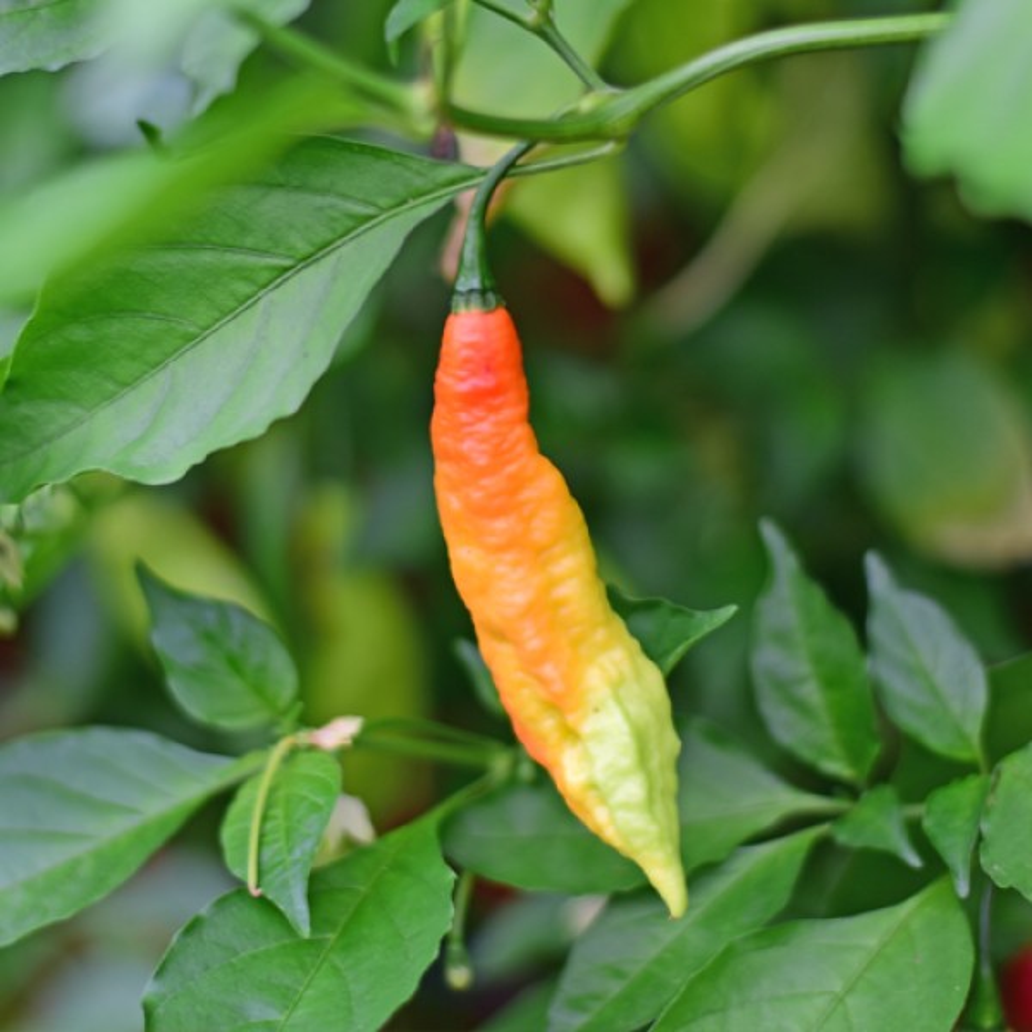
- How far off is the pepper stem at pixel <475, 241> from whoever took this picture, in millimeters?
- about 310 mm
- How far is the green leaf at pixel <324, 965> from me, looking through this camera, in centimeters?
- about 31.9 cm
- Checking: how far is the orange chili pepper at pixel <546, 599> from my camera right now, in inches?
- about 12.3 in
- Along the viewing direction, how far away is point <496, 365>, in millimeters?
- about 310 mm
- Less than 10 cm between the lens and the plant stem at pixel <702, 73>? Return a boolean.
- false
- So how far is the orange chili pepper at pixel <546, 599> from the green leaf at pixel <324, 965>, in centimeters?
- about 5.4 cm
